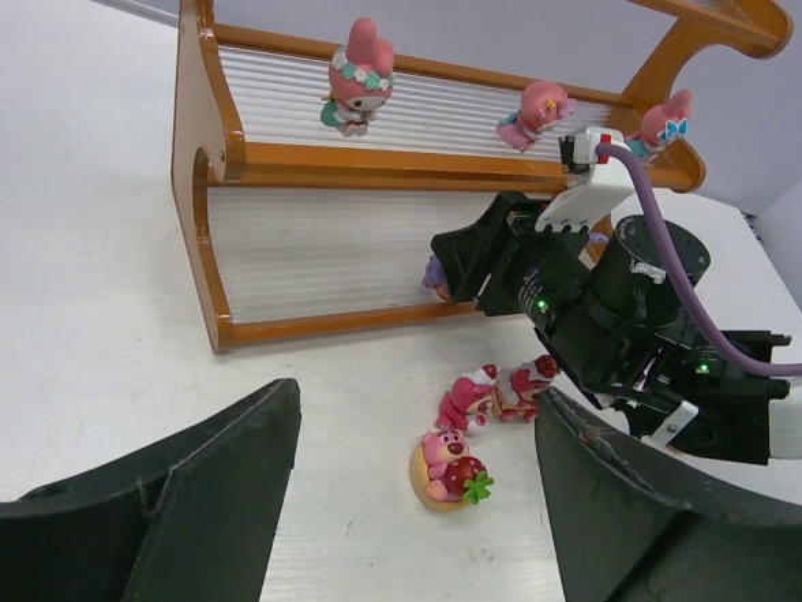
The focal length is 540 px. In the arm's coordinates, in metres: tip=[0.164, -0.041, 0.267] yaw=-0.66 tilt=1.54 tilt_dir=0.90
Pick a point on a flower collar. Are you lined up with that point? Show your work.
Flower collar: at (374, 82)
Spot straight below the gripper: (264, 585)
Gap right in the image ≈ -0.016 m (as if seen from straight overhead; perspective puts the point's pixel right of the landing spot)
Gap up in the image ≈ 0.256 m
Image right, in the arm's axes = (cos(yaw), sin(yaw)) = (cos(-0.66), sin(-0.66)) = (0.790, -0.613)
Image up, in the arm's axes = (-sin(yaw), cos(yaw)) = (0.613, 0.790)
Move = gap right · image right + gap up · image up = -0.016 · (0.790, -0.613) + 0.256 · (0.613, 0.790) = (0.144, 0.212) m
Target = tip + move = (0.164, -0.041) + (0.144, 0.212) = (0.308, 0.171) m
Distance to move = √(0.144² + 0.212²) = 0.256 m
Lined up (within 0.02 m)? 0.256 ≥ 0.02, so no
